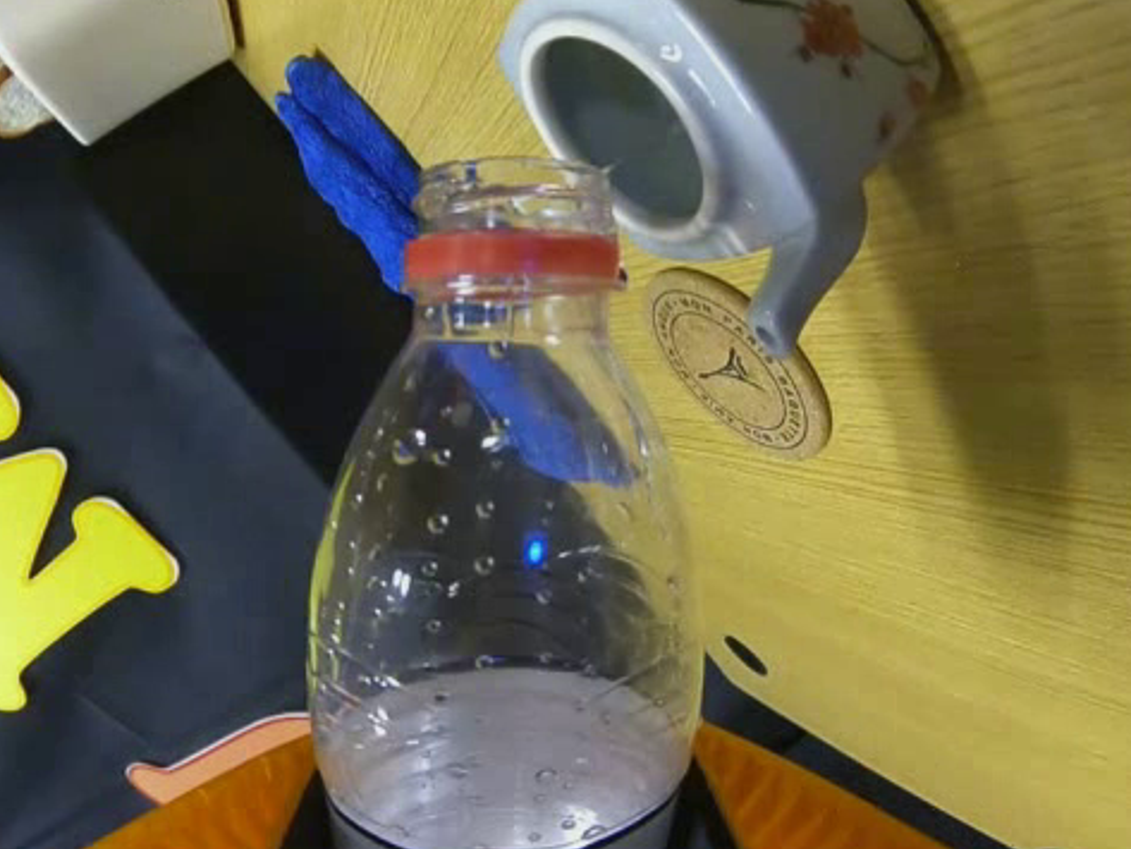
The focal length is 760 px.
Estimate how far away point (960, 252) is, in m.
0.16
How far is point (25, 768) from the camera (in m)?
0.58
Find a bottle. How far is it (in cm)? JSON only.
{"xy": [508, 661], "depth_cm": 8.9}
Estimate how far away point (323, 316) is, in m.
0.62
